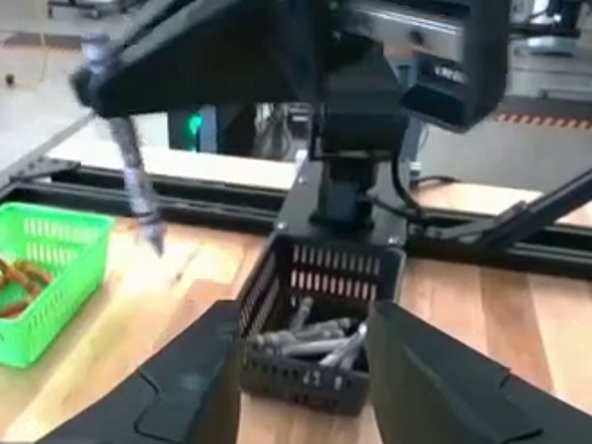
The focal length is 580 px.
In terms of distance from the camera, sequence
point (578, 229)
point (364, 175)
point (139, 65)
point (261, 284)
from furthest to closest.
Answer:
point (578, 229) > point (364, 175) > point (261, 284) > point (139, 65)

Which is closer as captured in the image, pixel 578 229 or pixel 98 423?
pixel 98 423

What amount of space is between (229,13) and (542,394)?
15.7 centimetres

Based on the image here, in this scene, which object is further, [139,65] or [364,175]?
[364,175]

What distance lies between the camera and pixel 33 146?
2.953 m

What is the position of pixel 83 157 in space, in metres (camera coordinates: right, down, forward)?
(-0.267, -0.081, 0.717)

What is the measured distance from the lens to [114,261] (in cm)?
54.7

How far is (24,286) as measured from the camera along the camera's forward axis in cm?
49.2

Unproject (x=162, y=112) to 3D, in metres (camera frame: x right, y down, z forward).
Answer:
(-0.045, -0.037, 0.194)

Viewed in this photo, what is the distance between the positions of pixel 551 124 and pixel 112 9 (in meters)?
4.202

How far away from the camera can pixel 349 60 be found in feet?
0.688

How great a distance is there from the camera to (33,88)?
376.6cm

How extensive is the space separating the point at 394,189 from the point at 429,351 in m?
0.530

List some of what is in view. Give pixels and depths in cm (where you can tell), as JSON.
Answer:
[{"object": "grey crayon", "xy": [137, 191]}, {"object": "black tray", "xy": [308, 324], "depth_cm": 47.4}]

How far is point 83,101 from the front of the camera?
18.4cm

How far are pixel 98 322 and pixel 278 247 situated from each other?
162 millimetres

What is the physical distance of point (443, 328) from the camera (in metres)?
0.485

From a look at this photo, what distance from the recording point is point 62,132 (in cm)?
311.0
